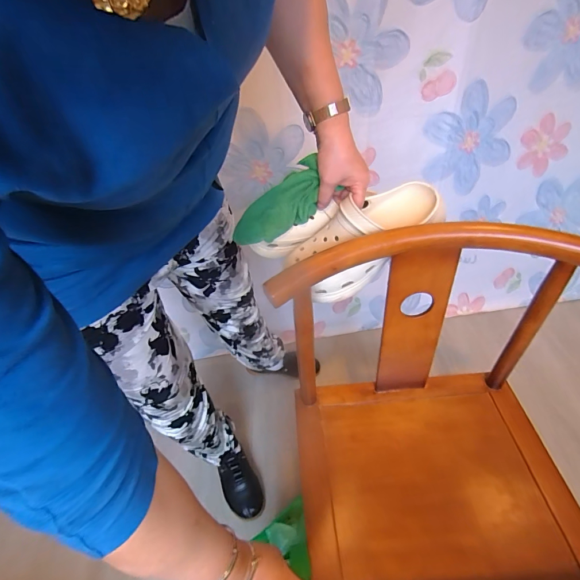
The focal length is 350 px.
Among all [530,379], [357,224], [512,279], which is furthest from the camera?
[512,279]

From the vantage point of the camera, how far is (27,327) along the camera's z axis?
0.170m

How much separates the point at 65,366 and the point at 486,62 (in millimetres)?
997

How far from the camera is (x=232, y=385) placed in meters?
1.023

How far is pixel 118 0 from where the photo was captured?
0.439 feet

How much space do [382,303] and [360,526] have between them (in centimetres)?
74.6

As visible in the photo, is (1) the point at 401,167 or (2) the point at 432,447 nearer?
(2) the point at 432,447

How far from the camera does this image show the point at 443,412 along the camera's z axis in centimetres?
58.0

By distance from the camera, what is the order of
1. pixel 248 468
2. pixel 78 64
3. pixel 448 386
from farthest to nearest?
pixel 248 468 > pixel 448 386 > pixel 78 64

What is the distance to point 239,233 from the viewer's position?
0.521m

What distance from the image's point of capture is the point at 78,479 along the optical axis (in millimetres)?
211

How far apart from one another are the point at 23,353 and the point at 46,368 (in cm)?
1.8

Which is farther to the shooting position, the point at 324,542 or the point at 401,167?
the point at 401,167

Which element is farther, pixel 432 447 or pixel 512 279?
pixel 512 279

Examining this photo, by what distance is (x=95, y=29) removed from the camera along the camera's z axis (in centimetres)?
14.1

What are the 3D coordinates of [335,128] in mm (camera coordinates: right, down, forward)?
(56, -199, 430)

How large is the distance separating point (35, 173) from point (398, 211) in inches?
16.87

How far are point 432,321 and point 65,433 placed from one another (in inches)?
18.42

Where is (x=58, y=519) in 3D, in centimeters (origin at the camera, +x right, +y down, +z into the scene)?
(-14.1, 14.0, 21.2)

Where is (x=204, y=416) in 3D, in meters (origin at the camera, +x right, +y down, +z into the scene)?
(-0.175, 0.259, 0.716)

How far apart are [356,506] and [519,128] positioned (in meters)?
0.971

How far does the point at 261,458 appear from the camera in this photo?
0.914m

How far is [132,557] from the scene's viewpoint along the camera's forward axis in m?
0.252
